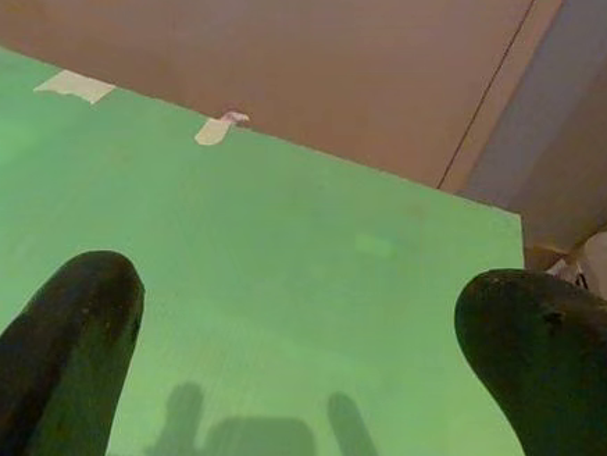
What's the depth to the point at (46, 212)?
31.7cm
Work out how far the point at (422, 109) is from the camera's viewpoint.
88.3cm
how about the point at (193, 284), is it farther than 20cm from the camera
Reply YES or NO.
YES
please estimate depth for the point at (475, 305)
9.9cm
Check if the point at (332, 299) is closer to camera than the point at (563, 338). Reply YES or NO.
NO
